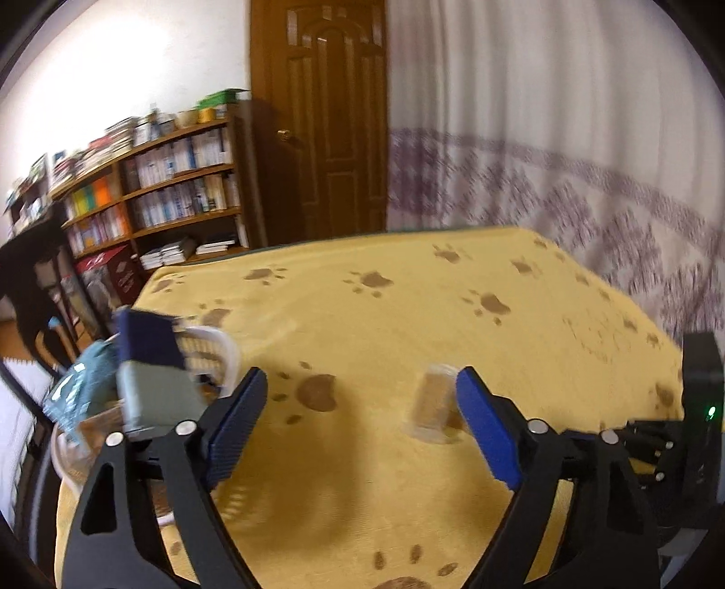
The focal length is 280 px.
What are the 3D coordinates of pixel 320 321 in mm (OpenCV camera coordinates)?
(-44, 28, 311)

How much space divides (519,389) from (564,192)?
615mm

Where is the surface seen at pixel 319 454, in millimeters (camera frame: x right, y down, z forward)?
(-30, 119, 185)

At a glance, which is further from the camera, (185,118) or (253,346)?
(185,118)

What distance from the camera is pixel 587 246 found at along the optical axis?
45.2 centimetres

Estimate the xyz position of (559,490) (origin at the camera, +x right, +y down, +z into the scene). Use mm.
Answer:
(155, 149, 133)

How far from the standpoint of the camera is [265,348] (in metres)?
0.275

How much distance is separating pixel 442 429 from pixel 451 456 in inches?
1.02

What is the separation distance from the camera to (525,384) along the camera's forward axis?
0.740ft

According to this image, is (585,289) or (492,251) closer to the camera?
(585,289)

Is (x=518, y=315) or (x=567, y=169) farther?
(x=567, y=169)

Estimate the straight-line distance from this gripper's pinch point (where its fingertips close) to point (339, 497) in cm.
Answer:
10.8

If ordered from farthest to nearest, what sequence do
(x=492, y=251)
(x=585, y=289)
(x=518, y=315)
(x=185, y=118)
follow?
(x=185, y=118), (x=492, y=251), (x=585, y=289), (x=518, y=315)

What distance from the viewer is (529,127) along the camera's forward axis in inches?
20.91

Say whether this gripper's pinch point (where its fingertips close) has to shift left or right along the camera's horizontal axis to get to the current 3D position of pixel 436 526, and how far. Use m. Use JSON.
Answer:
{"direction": "right", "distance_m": 0.052}

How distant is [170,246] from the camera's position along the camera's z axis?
1.397 metres

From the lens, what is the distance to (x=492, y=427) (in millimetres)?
79

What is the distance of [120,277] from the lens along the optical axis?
1.195m

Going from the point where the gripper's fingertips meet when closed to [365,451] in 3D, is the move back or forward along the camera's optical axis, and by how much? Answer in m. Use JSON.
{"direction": "forward", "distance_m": 0.057}

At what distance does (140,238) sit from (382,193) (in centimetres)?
158.6

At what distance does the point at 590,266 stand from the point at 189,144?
5.781ft

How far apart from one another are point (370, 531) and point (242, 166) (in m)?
1.621

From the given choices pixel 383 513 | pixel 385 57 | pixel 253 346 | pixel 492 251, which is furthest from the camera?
pixel 385 57

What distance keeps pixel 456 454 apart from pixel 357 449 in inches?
2.99

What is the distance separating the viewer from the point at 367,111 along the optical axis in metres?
1.359

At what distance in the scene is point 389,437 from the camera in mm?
197

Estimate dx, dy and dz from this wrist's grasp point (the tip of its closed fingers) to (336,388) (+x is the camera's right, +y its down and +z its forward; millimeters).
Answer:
(-20, 47, 107)
